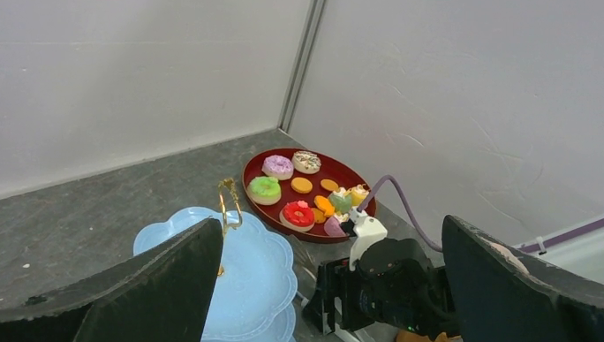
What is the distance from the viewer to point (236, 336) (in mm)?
319

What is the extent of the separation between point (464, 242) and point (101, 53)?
689 mm

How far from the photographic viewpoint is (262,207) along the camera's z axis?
2.532 feet

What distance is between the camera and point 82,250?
0.596 meters

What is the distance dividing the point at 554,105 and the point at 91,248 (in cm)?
80.4

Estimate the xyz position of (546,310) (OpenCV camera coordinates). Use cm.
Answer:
(4.9, 2.8, 7.1)

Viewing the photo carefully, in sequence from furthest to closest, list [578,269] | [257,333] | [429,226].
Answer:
[429,226]
[578,269]
[257,333]

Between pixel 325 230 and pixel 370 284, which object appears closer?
pixel 370 284

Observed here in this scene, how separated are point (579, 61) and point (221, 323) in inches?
26.68

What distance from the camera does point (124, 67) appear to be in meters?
0.694

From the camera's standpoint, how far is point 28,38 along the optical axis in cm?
57.5

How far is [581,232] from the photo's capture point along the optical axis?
367 mm

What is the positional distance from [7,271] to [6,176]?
0.185 m

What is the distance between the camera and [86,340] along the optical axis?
0.070 meters

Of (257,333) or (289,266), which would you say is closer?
(257,333)

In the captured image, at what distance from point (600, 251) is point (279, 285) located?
12.33 inches

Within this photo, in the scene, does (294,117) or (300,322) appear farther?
(294,117)

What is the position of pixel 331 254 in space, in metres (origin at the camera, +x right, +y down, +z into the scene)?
(0.058, 0.158, 0.723)

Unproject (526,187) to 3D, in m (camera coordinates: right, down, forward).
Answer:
(0.439, 0.033, 0.707)

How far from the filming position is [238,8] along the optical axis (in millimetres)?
789

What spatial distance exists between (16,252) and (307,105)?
0.691 metres

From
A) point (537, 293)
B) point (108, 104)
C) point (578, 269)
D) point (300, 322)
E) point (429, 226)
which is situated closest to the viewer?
point (537, 293)

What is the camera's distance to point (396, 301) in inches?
16.64
